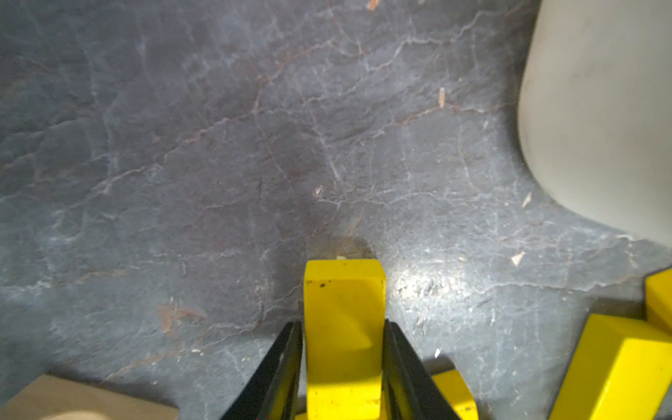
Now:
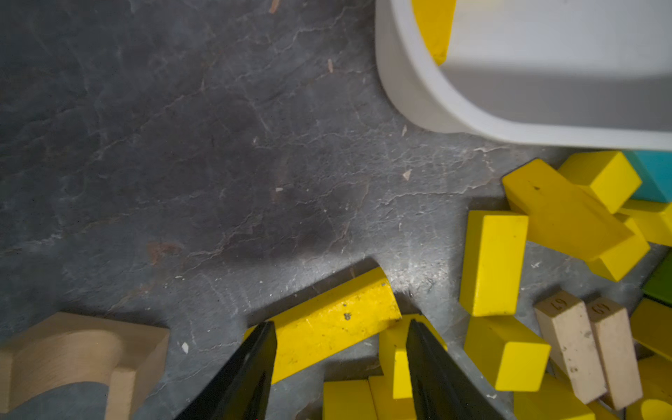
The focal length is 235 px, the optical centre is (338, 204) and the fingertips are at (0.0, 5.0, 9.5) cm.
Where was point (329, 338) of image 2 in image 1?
out of view
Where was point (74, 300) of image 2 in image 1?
[62, 362]
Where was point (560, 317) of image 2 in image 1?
out of view
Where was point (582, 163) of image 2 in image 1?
out of view
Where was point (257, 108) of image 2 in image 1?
[328, 147]
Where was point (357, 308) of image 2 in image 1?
out of view
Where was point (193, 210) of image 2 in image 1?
[223, 272]
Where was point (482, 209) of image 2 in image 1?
[608, 314]
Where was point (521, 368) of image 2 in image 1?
out of view
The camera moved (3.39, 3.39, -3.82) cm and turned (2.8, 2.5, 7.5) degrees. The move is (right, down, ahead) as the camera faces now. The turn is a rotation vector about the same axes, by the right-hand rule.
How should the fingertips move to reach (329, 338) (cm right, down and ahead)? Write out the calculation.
In image 1: out of view, so can't triangulate
Depth by eye: about 13.7 cm
Right of the camera: about -0.5 cm
Down from the camera: about 7.4 cm
From the fingertips = (right, down, depth) - fingertips = (-0.5, 7.4, 13.7) - (0.0, 5.0, 9.5) = (-0.5, 2.4, 4.2) cm
Would the fingertips close on that exact spot? no
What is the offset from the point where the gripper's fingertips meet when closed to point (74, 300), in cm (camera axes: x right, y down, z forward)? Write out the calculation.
In image 1: (62, 362)
Lens distortion: small
With the camera's turn undone = (62, 362) rotated by (-2.8, -2.5, -7.5) degrees = (51, 428)
Parallax in y = 428 - 300 = 128 px
Pixels from centre = 428 - 204 = 224 px
Depth = (focal length * move down - pixels from centre * move ahead) / parallax = (235 * 3.39 - 224 * (-3.82)) / 128 = (796.65 - (-855.68)) / 128 = 1652.33 / 128 = 12.9 cm
Right of the camera: about -14.6 cm
Down from the camera: about 5.0 cm
From the fingertips = (right, down, depth) - fingertips = (-14.6, 5.0, 12.9) - (0.0, 5.0, 9.5) = (-14.6, 0.0, 3.4) cm
Would the fingertips close on that exact spot? no
